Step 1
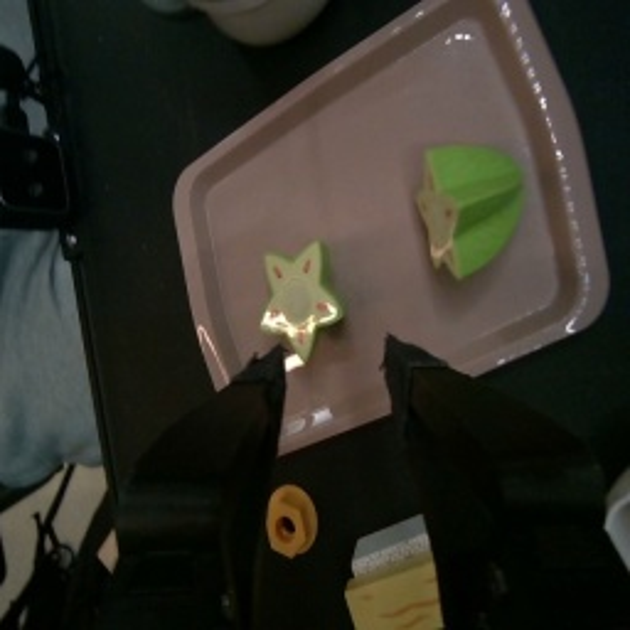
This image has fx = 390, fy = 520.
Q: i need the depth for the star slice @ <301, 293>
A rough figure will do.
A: 8 inches
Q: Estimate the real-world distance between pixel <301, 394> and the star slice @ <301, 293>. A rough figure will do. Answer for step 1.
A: 2 inches
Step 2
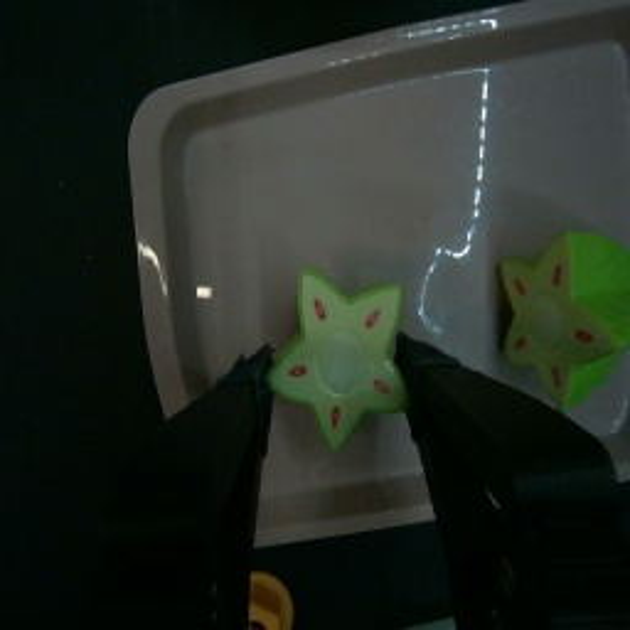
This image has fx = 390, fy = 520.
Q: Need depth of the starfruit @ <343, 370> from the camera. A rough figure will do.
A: 5 inches
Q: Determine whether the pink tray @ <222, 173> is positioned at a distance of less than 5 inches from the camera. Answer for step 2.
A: No
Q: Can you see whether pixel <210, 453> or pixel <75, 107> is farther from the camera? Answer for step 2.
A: Pixel <75, 107>
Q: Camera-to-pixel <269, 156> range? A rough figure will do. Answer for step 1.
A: 10 inches
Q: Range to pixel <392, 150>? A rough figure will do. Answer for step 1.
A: 9 inches
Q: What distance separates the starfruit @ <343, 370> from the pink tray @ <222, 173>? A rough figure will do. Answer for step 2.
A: 3 inches
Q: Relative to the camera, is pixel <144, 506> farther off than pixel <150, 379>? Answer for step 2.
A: No
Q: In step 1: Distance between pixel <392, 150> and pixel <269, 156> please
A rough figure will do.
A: 3 inches
